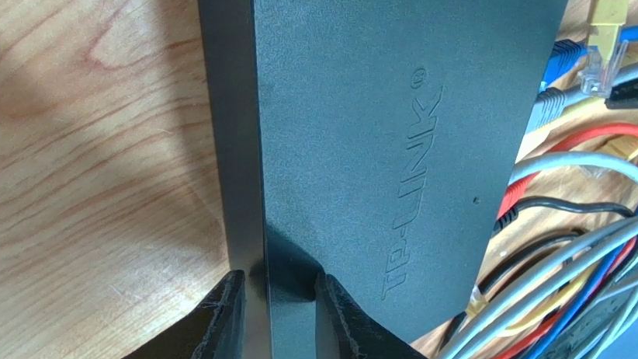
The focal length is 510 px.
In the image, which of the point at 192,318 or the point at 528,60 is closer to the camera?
the point at 192,318

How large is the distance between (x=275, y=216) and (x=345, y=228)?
26 mm

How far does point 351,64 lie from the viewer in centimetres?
11.3

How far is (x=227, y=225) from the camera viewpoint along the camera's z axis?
0.14m

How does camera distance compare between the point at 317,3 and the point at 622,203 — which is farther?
the point at 622,203

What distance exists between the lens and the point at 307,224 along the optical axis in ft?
0.43

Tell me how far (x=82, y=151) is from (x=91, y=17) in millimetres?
29

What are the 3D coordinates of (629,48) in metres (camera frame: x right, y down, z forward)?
(0.138, -0.058, 0.239)

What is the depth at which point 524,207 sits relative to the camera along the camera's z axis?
25.6 cm

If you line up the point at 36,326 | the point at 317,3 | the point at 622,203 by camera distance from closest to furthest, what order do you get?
1. the point at 317,3
2. the point at 36,326
3. the point at 622,203

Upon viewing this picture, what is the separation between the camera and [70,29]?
0.321 feet

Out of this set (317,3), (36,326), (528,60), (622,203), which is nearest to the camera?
(317,3)

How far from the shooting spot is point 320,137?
11.8cm

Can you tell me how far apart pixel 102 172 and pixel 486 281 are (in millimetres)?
231

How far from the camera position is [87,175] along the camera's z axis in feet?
0.38

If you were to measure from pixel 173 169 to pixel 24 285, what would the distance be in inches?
1.85

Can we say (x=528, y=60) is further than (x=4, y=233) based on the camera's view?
Yes

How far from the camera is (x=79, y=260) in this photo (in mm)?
124

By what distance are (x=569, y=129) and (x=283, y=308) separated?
0.578 feet

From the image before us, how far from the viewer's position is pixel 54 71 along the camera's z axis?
10.0 cm

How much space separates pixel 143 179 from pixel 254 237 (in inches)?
1.24

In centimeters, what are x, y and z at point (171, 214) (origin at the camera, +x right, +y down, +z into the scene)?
(-4.1, 1.0, 13.5)

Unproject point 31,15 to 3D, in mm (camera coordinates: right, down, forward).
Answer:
(-54, -31, 93)
